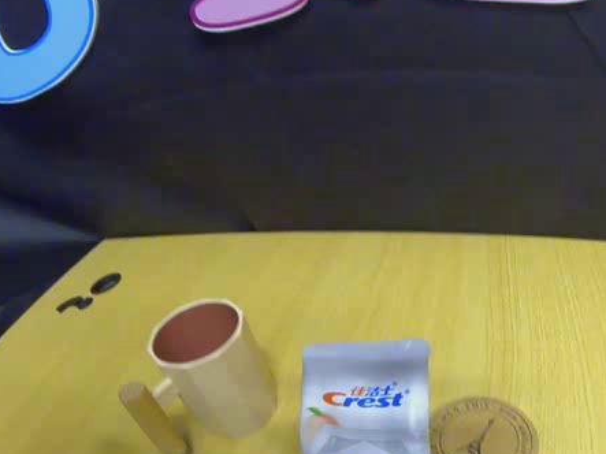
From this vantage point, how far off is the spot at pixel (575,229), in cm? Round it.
About 46 centimetres.
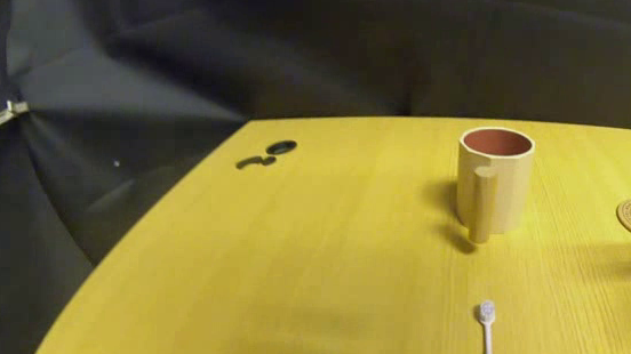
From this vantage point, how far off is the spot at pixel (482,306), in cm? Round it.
About 25 centimetres.
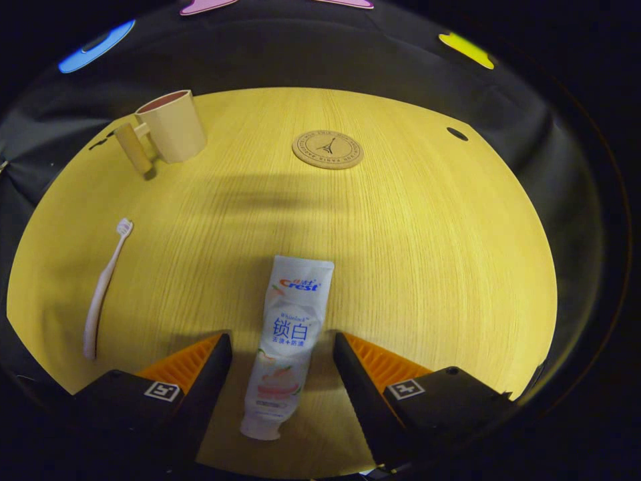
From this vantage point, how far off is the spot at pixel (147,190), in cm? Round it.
About 20 centimetres.
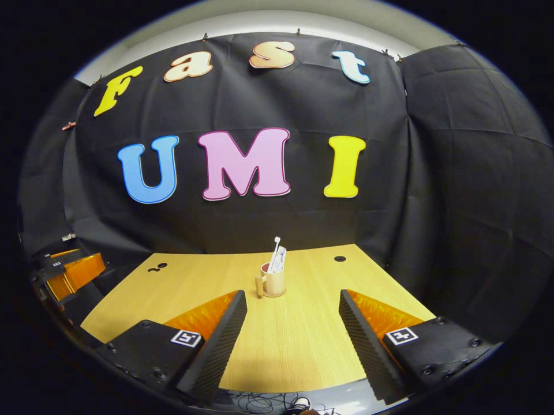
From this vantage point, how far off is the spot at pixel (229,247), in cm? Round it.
About 86 centimetres.
